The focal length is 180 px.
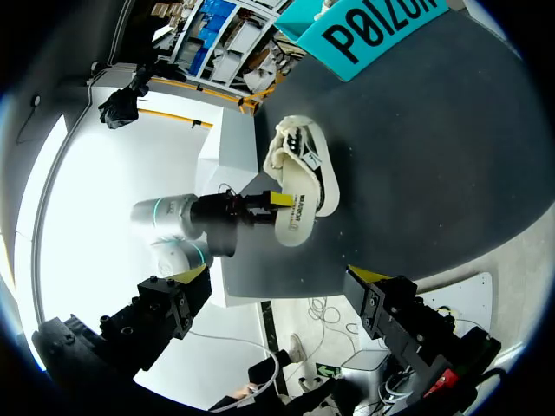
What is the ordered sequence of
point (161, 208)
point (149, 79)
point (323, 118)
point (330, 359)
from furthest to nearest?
point (149, 79)
point (330, 359)
point (323, 118)
point (161, 208)

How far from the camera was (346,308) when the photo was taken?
102.3 centimetres

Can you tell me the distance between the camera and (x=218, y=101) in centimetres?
205.0

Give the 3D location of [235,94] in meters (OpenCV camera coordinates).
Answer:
(-0.608, -1.552, 2.180)

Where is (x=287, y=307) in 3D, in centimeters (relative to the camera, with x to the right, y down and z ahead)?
(7.8, 92.6, 149.4)

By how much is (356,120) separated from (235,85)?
8.402ft

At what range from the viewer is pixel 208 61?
5.717ft

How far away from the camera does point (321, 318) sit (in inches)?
46.19

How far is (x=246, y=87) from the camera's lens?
2255mm

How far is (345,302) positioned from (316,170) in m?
1.074

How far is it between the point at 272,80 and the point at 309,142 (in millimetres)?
2322

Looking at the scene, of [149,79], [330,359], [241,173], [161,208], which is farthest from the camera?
[149,79]

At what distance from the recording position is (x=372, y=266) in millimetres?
257

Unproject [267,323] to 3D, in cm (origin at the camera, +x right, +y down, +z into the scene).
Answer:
(-11.7, 120.9, 159.9)

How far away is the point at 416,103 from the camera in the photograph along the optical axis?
0.665 ft

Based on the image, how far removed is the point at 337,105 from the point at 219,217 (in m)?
0.340

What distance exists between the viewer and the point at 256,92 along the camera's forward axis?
2243mm

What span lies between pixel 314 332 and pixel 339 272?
1273 mm

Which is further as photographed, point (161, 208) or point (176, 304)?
point (161, 208)

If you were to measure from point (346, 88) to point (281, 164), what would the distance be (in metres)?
0.233

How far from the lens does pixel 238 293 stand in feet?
2.089

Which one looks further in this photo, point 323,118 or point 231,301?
point 231,301

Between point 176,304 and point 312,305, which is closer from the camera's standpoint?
point 176,304
